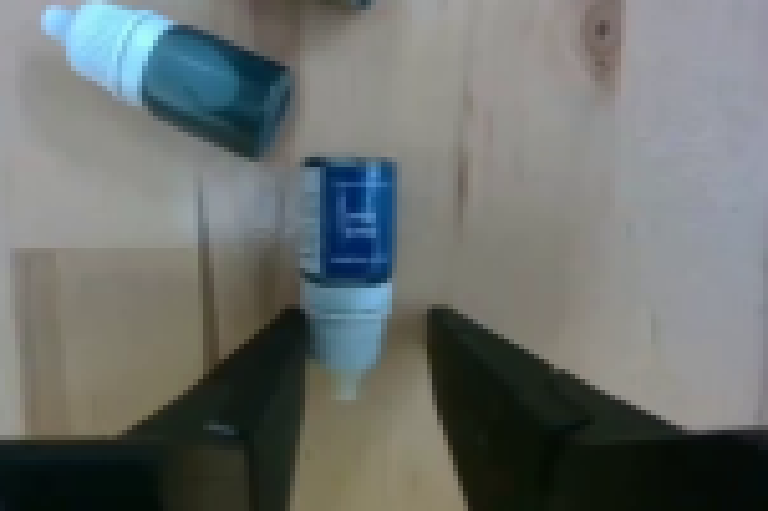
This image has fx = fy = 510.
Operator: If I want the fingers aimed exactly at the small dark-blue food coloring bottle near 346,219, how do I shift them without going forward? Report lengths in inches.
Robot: 0.3 inches to the left; 1.1 inches up.
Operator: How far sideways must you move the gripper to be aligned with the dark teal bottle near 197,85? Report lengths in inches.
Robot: 1.3 inches to the left.
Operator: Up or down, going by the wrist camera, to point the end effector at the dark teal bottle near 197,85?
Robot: Up.
